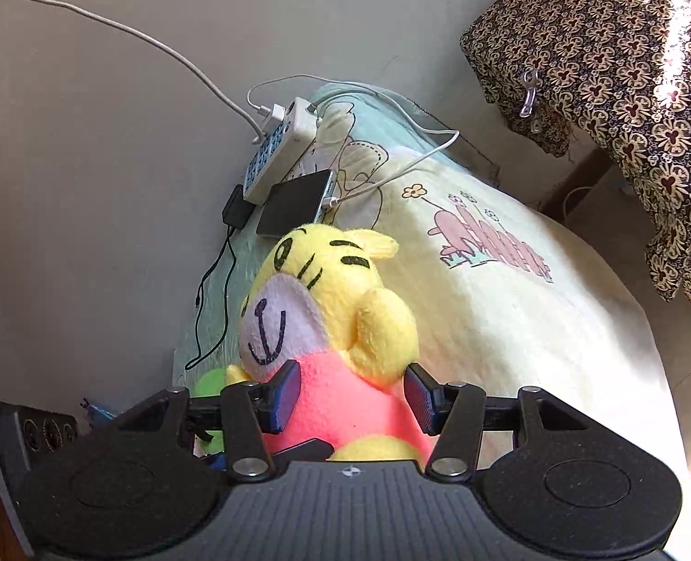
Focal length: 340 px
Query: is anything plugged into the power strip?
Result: yes, there are cables plugged into it.
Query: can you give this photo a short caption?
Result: a robot gripper reaches towards a smiling plush toy beside a phone and a power strip.
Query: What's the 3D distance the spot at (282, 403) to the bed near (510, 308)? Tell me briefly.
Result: roughly 12.0 cm
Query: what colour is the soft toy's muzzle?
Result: it's a pale greyish purple.
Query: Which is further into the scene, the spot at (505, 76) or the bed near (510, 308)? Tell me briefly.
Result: That would be the spot at (505, 76).
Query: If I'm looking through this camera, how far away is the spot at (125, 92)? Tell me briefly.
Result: Roughly 39.2 cm from the viewpoint.
